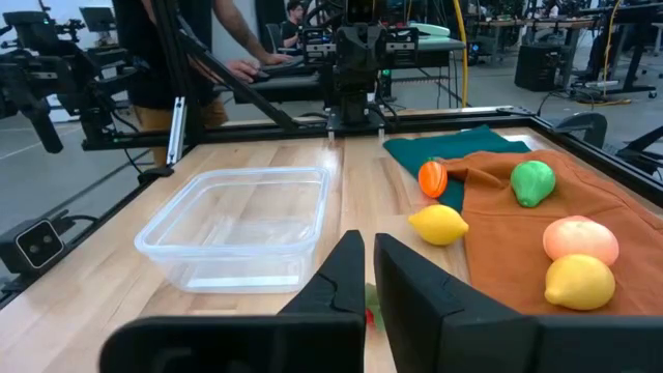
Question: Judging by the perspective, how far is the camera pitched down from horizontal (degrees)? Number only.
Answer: 27

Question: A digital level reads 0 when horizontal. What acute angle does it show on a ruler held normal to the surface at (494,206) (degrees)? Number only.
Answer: 87

